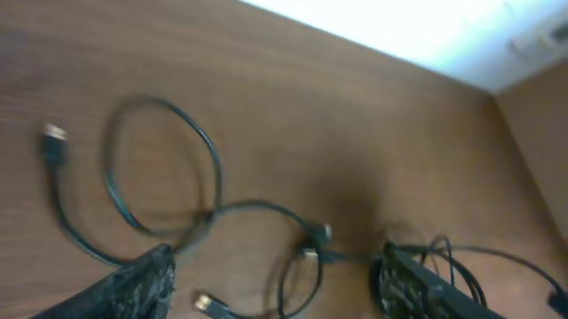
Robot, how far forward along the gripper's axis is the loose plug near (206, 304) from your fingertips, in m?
I'd say 0.106 metres.
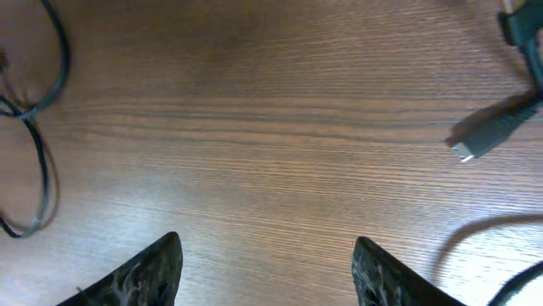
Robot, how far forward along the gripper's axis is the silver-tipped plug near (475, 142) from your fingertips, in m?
I'd say 0.083 metres.
